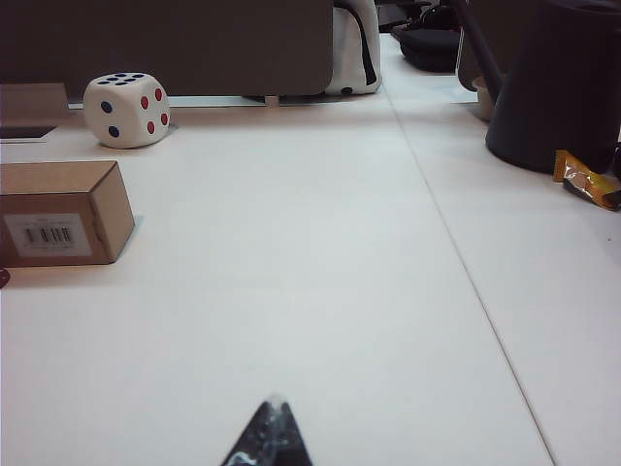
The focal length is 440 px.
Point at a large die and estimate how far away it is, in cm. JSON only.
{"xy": [125, 109], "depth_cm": 55.4}
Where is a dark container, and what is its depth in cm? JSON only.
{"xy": [559, 83], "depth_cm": 45.6}
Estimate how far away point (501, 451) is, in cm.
22.6
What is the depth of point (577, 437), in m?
0.232
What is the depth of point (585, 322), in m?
0.303
